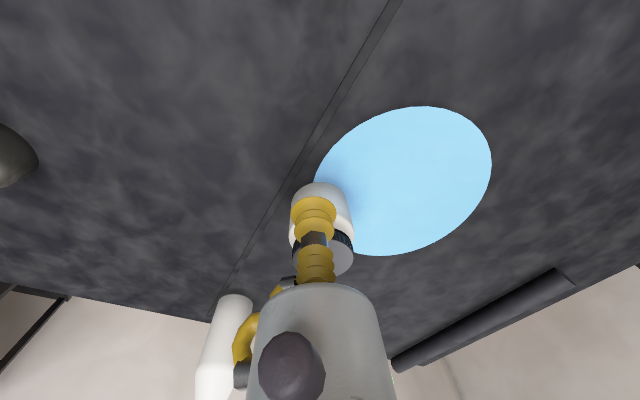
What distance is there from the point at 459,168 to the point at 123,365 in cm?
157.1

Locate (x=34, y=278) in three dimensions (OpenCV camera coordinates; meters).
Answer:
(-0.435, 0.120, 0.350)

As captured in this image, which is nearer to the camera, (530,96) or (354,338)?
(354,338)

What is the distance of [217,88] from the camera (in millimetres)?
208

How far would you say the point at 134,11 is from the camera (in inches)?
6.86

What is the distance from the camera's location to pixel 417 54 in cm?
20.0

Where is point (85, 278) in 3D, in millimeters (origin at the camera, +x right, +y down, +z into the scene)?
(-363, 122, 356)

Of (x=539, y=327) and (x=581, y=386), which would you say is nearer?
(x=581, y=386)

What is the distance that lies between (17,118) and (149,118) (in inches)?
4.71

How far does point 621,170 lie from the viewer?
0.283 metres

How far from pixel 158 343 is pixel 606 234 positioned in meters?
1.680

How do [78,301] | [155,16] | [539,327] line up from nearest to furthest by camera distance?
[155,16] → [78,301] → [539,327]

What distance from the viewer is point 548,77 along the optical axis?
216 millimetres

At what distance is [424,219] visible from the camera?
1.024 feet

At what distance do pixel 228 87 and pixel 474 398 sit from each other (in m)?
2.738

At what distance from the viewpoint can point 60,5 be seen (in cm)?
17.0

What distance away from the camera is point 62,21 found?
6.92 inches

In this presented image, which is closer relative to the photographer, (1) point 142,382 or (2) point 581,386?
(1) point 142,382

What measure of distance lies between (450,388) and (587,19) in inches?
104.86

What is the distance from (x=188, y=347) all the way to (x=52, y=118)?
1428 millimetres

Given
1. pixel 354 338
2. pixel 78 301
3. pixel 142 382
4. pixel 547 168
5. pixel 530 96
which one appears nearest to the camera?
pixel 354 338

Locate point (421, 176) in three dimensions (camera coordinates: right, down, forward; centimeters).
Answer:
(12.0, -2.8, 27.1)

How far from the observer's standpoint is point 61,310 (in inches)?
43.17
